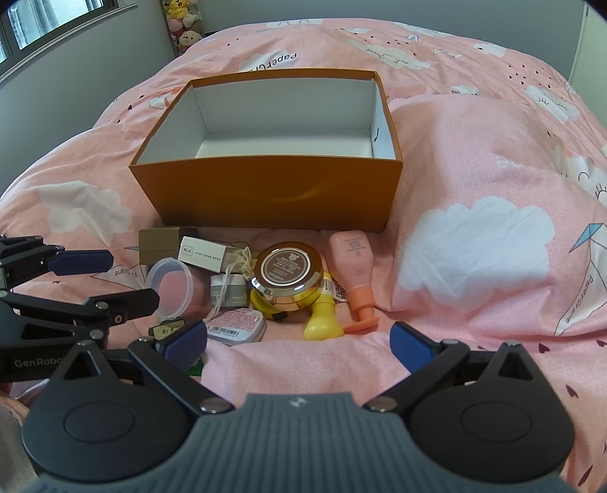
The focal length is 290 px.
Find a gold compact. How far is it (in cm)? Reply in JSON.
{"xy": [287, 272], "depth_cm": 28.5}
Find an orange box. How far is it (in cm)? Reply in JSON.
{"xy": [291, 148], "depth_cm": 43.3}
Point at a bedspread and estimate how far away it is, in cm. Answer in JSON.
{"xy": [489, 250], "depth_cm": 20.7}
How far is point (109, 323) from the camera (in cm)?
12.3
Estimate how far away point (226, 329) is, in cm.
26.7
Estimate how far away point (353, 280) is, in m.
0.28
